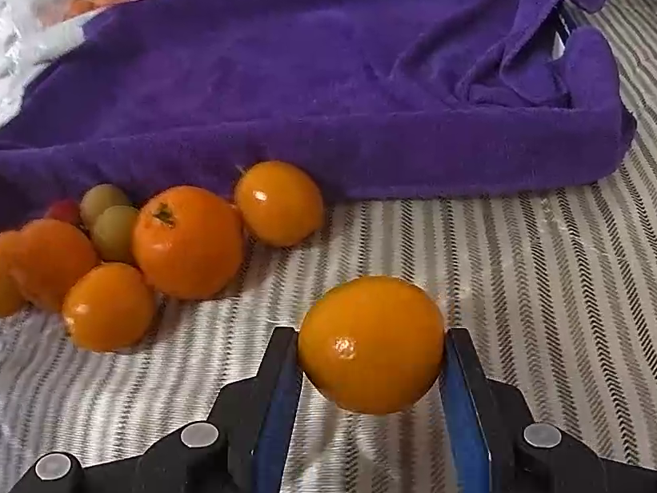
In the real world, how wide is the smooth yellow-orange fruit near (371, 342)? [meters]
0.032 m
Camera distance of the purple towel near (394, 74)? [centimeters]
24.8 cm
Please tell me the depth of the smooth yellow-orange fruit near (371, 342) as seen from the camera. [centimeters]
10.0 cm
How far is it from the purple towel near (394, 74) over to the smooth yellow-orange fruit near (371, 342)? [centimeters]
17.8 cm
